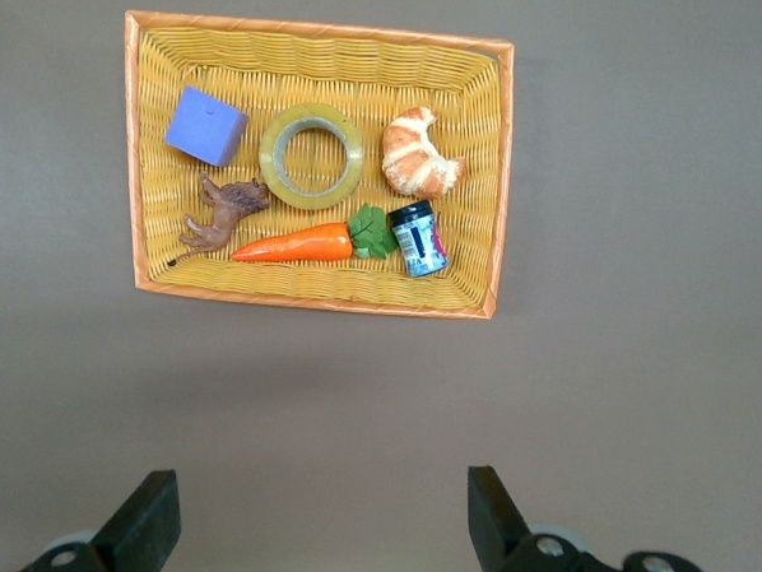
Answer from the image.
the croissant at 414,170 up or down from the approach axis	Up.
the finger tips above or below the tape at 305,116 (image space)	Below.
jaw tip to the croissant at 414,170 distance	42.1 centimetres.
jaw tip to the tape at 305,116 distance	44.5 centimetres.
